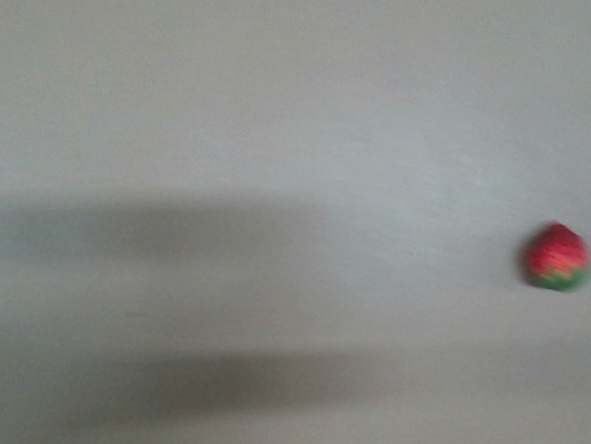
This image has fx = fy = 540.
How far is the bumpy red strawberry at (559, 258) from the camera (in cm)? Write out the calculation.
Actual size ≈ 3.4 cm
Edge pixels: (534, 284), (579, 238)
Apparent size = √((579 − 534)² + (284 − 238)²) = 64 px
Depth = focal length × actual size ÷ apparent size = 540 × 3.4 ÷ 64 = 28.7 cm
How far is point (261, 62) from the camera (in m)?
0.273
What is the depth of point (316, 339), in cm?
29.5
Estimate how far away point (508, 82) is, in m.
0.292
